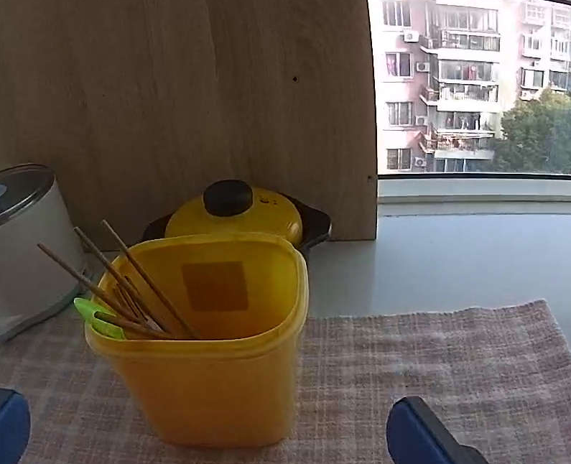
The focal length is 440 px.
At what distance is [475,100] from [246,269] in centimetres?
45.5

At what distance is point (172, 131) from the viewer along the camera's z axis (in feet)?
1.666

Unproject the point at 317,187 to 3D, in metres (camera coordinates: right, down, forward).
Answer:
(0.040, -0.054, 0.539)

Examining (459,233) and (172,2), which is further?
(459,233)

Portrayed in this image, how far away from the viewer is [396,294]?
1.584 ft

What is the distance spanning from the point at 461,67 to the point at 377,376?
44.0 cm

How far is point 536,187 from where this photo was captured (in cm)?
62.7

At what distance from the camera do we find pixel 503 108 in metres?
0.592

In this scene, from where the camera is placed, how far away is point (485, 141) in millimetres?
622

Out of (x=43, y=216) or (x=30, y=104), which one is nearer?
(x=43, y=216)

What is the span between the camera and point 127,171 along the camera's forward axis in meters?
0.534

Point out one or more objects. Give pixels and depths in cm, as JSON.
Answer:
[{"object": "green utensil", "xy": [85, 307], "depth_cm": 27.1}, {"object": "yellow container", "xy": [223, 378], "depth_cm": 26.0}]

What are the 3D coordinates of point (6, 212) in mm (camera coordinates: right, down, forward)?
(-287, -25, 394)

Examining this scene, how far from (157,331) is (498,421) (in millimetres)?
296

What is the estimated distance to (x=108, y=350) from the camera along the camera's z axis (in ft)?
0.813

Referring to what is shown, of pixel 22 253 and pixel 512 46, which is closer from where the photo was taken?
pixel 22 253

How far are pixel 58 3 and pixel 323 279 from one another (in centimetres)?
45.9

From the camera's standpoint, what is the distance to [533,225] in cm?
57.7
